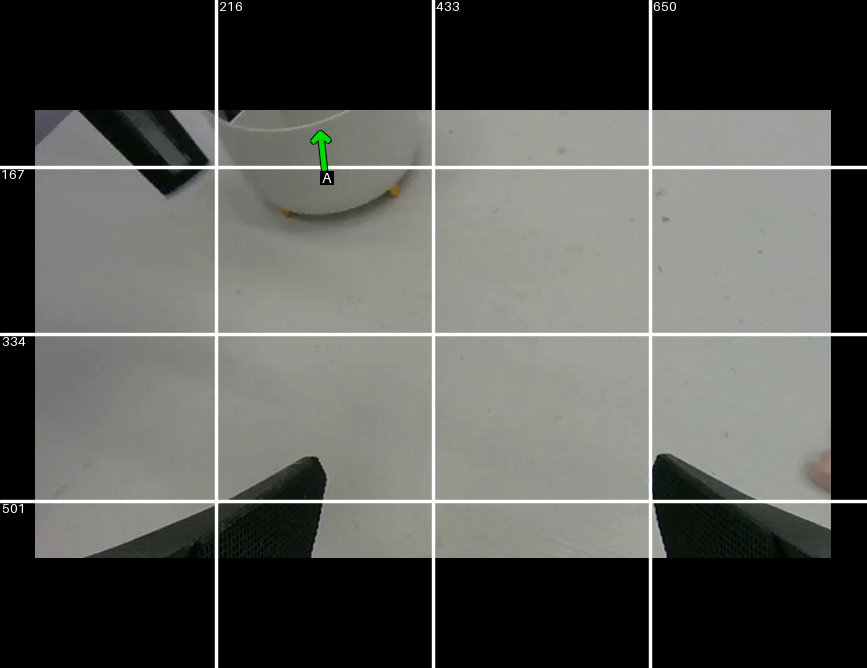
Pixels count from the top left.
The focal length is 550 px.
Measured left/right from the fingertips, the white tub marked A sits 11.0 centimetres to the left.
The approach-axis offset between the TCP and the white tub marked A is 27.5 centimetres.
